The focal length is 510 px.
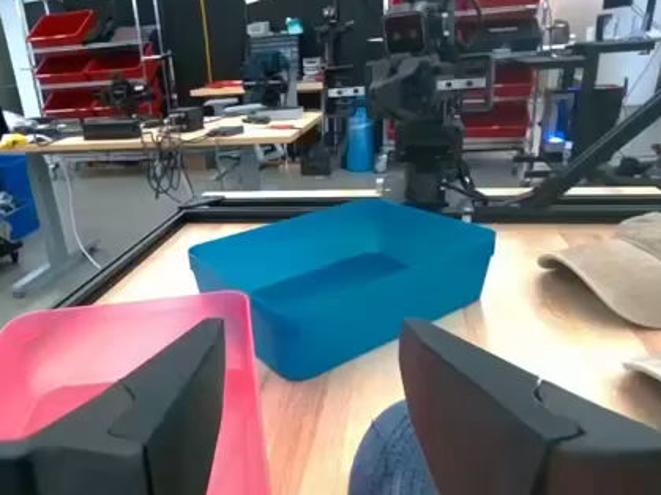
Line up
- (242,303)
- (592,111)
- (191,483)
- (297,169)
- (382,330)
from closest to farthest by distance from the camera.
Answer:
(191,483) < (242,303) < (382,330) < (297,169) < (592,111)

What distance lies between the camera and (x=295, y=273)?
583mm

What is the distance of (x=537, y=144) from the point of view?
390.4cm

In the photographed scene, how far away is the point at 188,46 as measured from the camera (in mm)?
4419

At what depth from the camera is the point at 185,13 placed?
170.85 inches

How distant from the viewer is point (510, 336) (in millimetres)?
456

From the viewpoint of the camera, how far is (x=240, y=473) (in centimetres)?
29.6

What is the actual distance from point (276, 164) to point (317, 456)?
2.757m

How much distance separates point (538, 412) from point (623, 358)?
41.6 cm

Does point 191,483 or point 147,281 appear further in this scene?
point 147,281

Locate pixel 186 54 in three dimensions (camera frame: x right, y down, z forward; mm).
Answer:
(-1282, -1718, 4436)

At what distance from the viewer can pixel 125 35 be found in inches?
171.14

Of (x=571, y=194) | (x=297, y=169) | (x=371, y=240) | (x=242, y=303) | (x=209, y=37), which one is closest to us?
(x=242, y=303)

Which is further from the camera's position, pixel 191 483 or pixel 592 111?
pixel 592 111

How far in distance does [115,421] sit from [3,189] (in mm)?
3937

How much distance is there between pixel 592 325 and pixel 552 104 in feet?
12.161

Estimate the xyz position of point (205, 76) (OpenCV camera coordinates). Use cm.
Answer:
(-112.2, -153.2, 448.9)

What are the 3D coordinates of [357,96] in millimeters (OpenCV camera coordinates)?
(29, -174, 603)

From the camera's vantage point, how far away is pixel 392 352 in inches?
17.09

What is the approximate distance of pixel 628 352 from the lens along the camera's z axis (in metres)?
0.434

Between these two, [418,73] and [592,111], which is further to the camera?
[592,111]

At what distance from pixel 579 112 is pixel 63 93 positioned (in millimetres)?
4161

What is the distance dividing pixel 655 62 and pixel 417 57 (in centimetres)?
375.9
